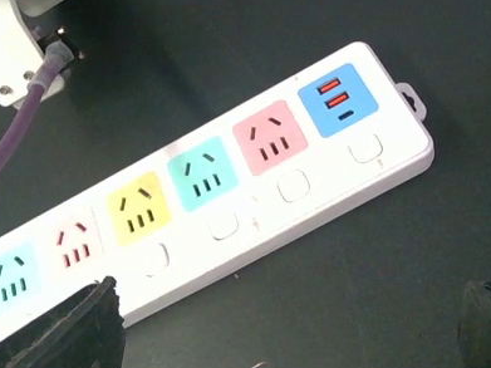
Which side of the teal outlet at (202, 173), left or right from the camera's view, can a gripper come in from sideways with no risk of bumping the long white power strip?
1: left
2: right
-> 1
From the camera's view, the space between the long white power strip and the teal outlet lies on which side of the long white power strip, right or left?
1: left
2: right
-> 1
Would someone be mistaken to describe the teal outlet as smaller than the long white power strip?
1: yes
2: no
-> 2
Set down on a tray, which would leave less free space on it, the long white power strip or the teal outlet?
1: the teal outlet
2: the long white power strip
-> 2
